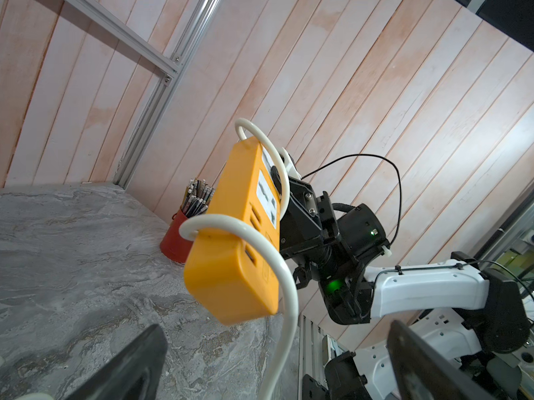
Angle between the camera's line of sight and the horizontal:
12°
